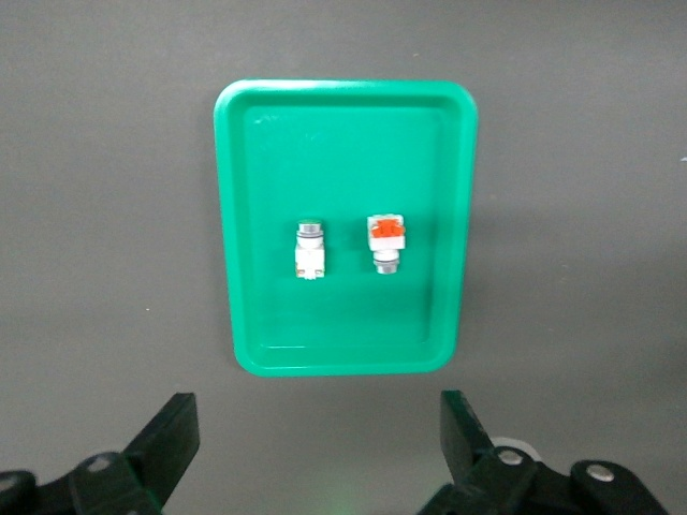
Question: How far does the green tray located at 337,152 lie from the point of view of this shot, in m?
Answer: About 0.452 m

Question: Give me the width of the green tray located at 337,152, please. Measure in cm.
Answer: About 26.5 cm

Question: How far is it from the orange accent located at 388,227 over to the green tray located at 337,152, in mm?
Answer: About 98 mm

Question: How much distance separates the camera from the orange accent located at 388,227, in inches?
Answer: About 17.8 in

